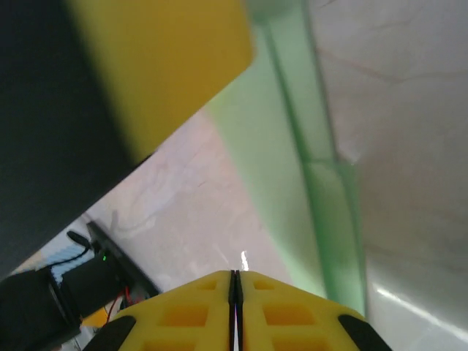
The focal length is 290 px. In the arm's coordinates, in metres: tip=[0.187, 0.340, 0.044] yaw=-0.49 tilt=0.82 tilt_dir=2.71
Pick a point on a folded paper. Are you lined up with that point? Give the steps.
Folded paper: at (285, 168)
Where the gripper would land if lowered straight down: (296, 238)
Gap right in the image ≈ -0.008 m
Gap up in the image ≈ 0.028 m
Image right, in the arm's axes = (cos(yaw), sin(yaw)) = (cos(-0.49), sin(-0.49)) = (0.882, -0.471)
Image up, in the arm's axes = (-sin(yaw), cos(yaw)) = (0.471, 0.882)
Move = gap right × image right + gap up × image up = -0.008 × (0.882, -0.471) + 0.028 × (0.471, 0.882) = (0.006, 0.028) m
New position = tip + move = (0.187, 0.340) + (0.006, 0.028) = (0.193, 0.368) m
Length of the move = √(0.006² + 0.028²) = 0.029 m
Lined up (within 0.02 m)? 0.029 ≥ 0.02, so no
